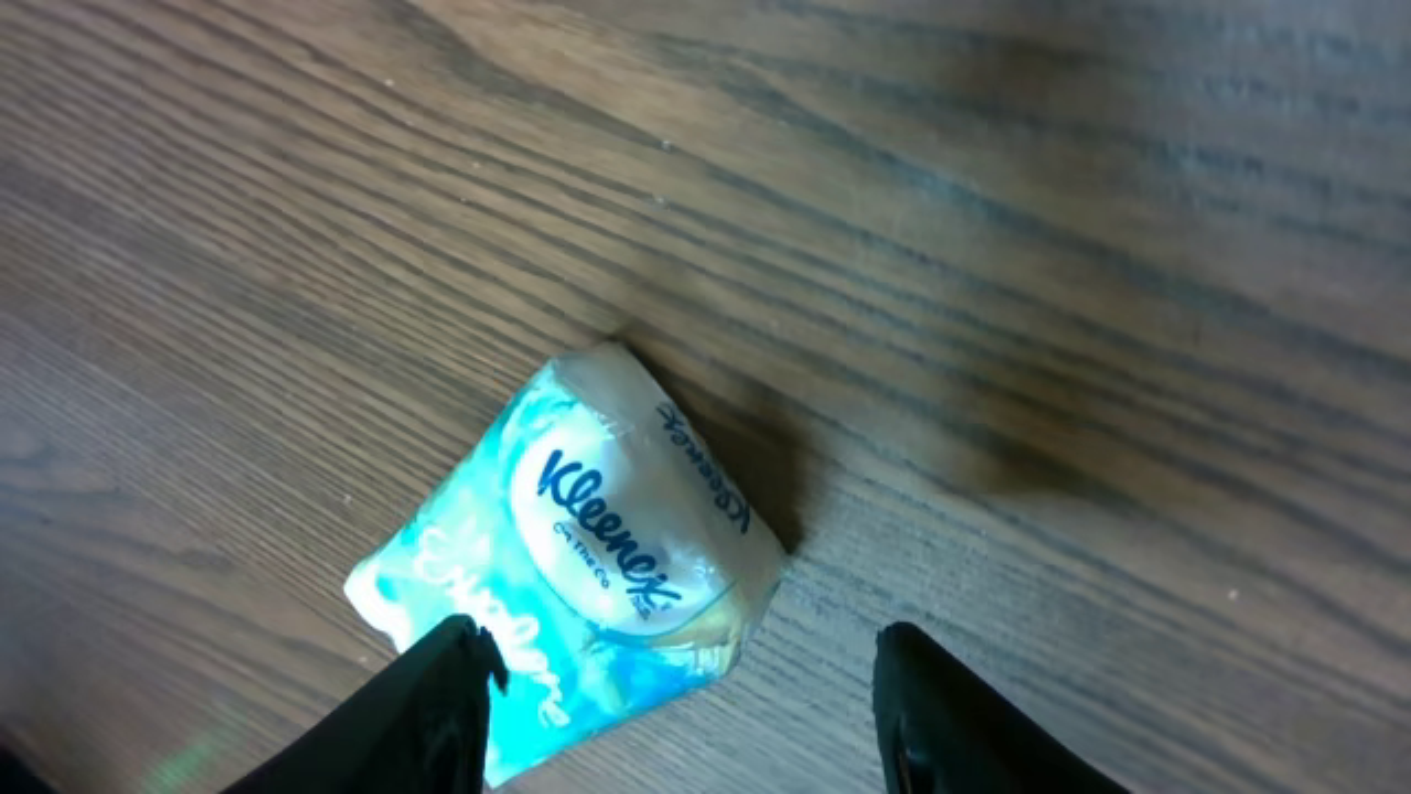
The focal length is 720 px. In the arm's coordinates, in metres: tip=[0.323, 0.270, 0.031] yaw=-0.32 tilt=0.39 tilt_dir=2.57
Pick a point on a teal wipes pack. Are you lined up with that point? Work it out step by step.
Teal wipes pack: at (585, 539)
Spot straight below the gripper: (745, 577)
Gap right in the image ≈ -0.022 m
Gap up in the image ≈ 0.007 m
Image right, in the arm's axes = (cos(yaw), sin(yaw)) = (cos(-0.32), sin(-0.32)) = (0.949, -0.315)
Image up, in the arm's axes = (-sin(yaw), cos(yaw)) = (0.315, 0.949)
Move = gap right × image right + gap up × image up = -0.022 × (0.949, -0.315) + 0.007 × (0.315, 0.949) = (-0.019, 0.014) m
New position = tip + move = (0.323, 0.270) + (-0.019, 0.014) = (0.304, 0.284) m
Length of the move = √((-0.019)² + 0.014²) = 0.024 m
Lined up (within 0.02 m)? 0.024 ≥ 0.02, so no
